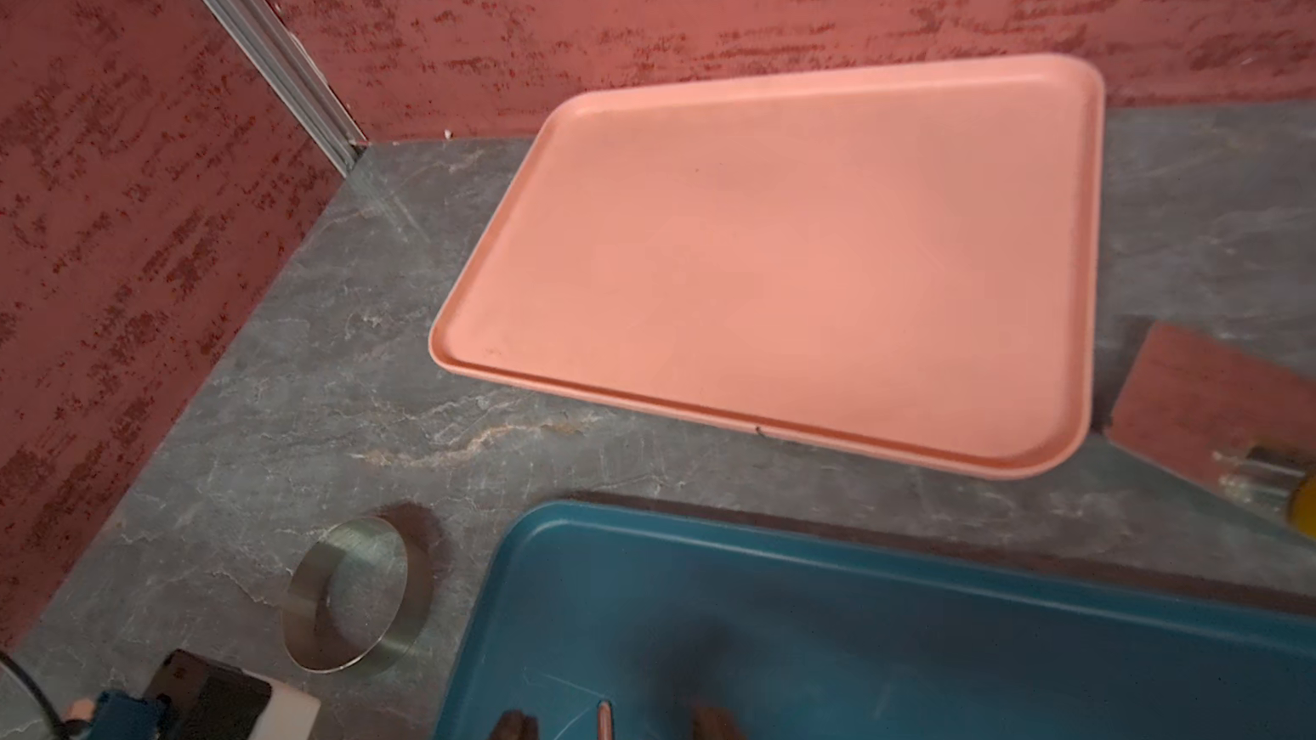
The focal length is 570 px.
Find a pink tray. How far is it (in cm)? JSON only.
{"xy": [784, 255], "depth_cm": 35.4}
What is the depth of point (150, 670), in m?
0.368
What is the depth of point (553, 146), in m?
0.487
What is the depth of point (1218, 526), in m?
0.225
